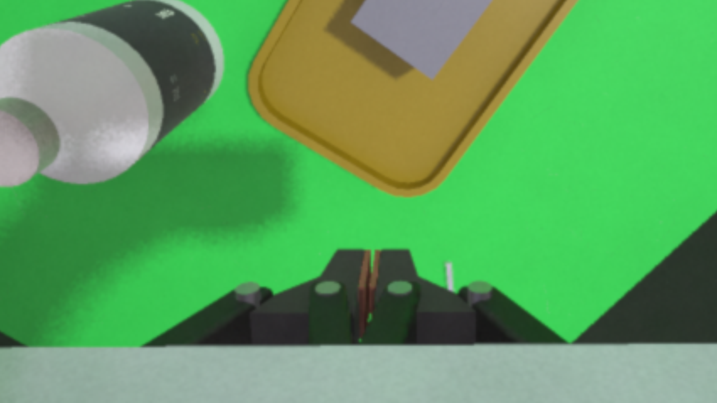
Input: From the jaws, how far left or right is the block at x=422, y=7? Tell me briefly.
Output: Approximately 0.5 inches right.
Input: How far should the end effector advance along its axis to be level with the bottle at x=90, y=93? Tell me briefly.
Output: About 4.4 inches along the axis.
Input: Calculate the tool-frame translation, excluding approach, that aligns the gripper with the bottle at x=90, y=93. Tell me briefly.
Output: Translate 4.7 inches left and 0.8 inches up.
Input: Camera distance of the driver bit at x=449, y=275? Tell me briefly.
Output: 15.7 inches.
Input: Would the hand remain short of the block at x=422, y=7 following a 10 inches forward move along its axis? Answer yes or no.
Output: No
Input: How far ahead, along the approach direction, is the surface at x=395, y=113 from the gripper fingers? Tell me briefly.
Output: 8.9 inches from the fingertips.
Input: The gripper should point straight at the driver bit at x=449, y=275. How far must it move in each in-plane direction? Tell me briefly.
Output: Slide 1.2 inches right and 5.1 inches down.
